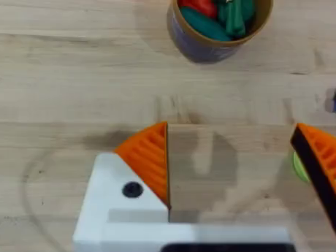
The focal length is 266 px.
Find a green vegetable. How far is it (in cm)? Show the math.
Position in the image: (207, 23)
Opposite edges: (181, 13), (231, 39)
Span in the image = √((231 - 181)² + (39 - 13)²) = 56 px
Physical span ≈ 7.9 cm
Distance = focal length · physical span / span in the image = 266 · 7.9 / 56 = 37.5 cm
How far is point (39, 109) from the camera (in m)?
0.411
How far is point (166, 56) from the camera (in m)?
0.438
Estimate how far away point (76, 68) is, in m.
0.421
